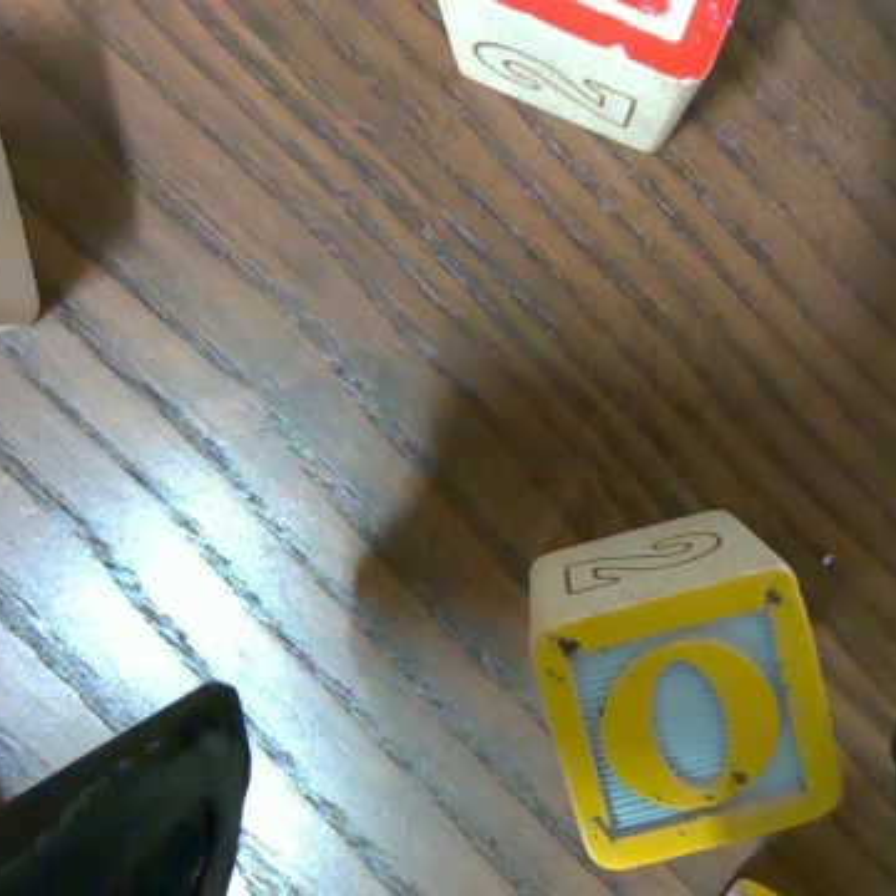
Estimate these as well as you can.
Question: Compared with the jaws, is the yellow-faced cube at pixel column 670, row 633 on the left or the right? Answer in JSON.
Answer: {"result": "right"}

